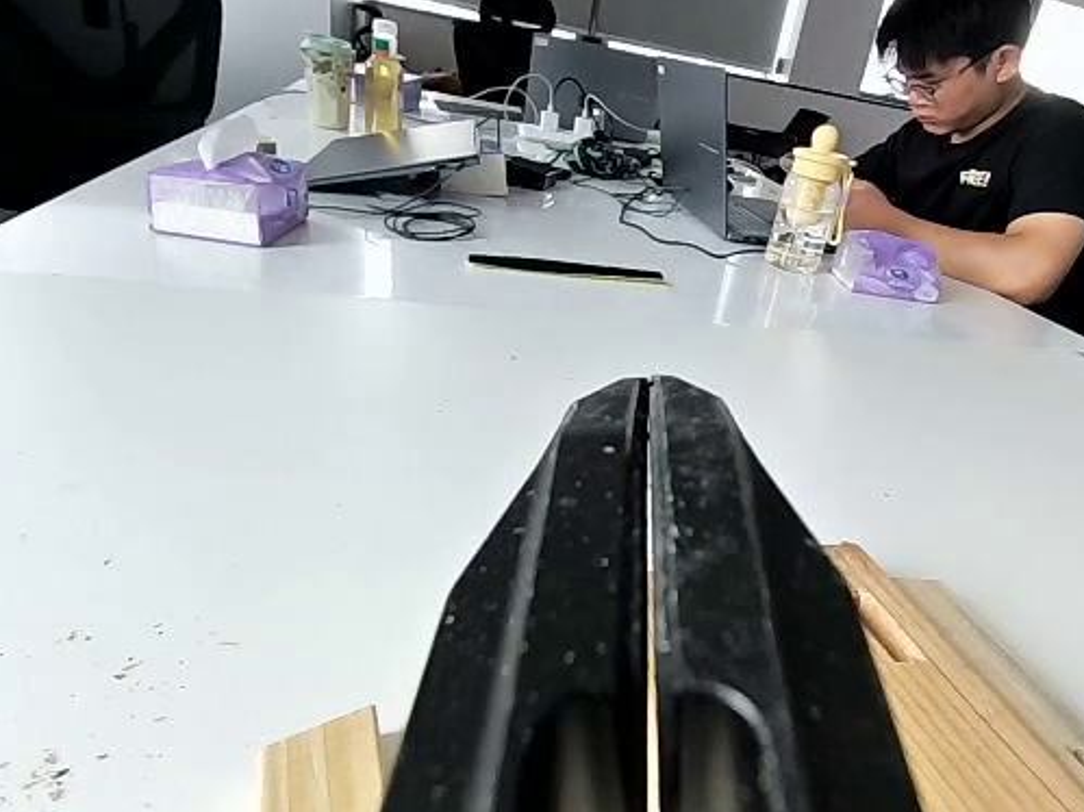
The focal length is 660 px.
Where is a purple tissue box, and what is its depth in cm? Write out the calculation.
Position in the image: (248, 200)
Edges: (228, 161), (228, 239)
Span in the image = 239 − 161 = 78 px
Actual span ≈ 7.1 cm
Distance from the camera = focal length × actual span ÷ span in the image = 660 × 7.1 ÷ 78 = 60.1 cm
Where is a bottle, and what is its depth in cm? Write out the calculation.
Position in the image: (809, 222)
Edges: (782, 190), (841, 206)
Span in the image = √((841 − 782)² + (206 − 190)²) = 61 px
Actual span ≈ 7.8 cm
Distance from the camera = focal length × actual span ÷ span in the image = 660 × 7.8 ÷ 61 = 84.4 cm
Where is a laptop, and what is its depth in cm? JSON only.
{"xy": [691, 94], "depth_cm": 97.6}
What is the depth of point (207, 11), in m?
1.419
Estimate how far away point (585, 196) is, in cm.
105.3
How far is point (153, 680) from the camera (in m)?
0.232
